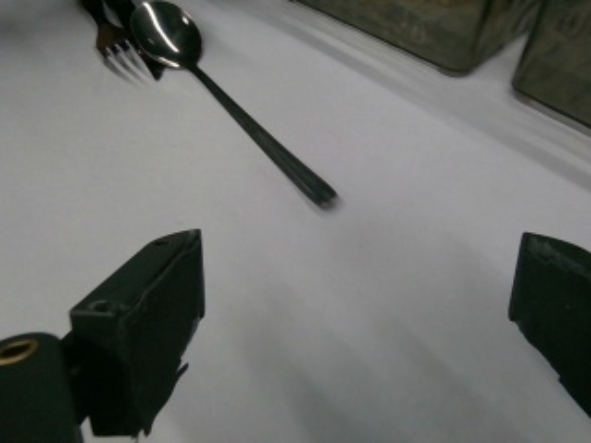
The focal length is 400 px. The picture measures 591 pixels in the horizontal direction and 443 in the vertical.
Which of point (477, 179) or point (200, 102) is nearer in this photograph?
point (477, 179)

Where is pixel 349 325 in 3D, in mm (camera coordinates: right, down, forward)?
(18, 34, 131)

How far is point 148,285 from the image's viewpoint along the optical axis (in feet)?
0.224

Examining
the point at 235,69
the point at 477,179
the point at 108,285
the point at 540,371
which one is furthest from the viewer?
the point at 235,69

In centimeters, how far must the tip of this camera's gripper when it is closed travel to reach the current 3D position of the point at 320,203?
5.3

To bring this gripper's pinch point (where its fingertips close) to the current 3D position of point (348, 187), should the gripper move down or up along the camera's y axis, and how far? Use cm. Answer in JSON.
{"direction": "up", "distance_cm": 2.1}

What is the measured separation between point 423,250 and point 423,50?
0.392 feet

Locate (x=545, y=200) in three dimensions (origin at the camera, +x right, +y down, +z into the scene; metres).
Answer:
(0.098, -0.008, 0.151)

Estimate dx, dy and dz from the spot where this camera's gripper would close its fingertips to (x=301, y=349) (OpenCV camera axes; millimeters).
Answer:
(-13, 34, 16)

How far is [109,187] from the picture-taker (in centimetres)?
18.2

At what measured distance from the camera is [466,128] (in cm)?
17.9

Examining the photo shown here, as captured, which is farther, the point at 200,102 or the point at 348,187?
the point at 200,102

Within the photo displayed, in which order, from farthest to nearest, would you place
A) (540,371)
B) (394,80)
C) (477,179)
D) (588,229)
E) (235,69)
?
(235,69), (394,80), (477,179), (588,229), (540,371)

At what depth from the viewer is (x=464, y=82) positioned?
0.654ft

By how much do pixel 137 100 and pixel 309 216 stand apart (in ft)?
0.412

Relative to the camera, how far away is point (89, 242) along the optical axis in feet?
0.540

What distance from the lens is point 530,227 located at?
0.474ft

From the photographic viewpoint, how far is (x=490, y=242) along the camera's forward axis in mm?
143

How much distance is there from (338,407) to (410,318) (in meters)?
0.036

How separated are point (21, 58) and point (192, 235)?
25.4cm

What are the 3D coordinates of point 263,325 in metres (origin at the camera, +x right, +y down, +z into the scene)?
(-0.011, 0.035, 0.134)

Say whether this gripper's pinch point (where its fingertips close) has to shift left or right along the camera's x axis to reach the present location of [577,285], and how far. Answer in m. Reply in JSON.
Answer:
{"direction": "right", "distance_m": 0.037}

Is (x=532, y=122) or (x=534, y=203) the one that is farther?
(x=532, y=122)

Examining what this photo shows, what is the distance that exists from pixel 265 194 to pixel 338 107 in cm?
6.3

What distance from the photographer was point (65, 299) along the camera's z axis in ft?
0.491

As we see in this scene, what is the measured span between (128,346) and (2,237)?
146 mm

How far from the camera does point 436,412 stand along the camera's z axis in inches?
4.41
